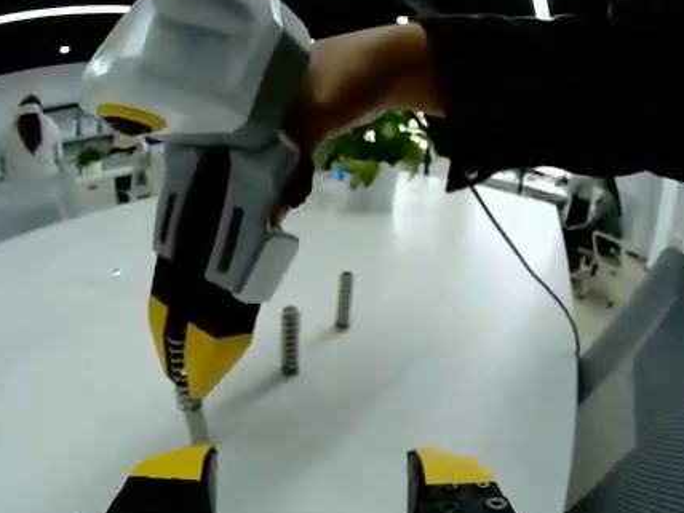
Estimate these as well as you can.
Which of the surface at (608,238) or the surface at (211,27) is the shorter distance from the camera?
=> the surface at (211,27)
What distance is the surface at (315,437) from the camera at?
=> 20.1 centimetres
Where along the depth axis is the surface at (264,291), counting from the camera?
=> 13.7 centimetres
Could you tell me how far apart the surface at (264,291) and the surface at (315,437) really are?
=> 12.3 centimetres
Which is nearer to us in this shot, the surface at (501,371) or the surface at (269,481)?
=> the surface at (269,481)
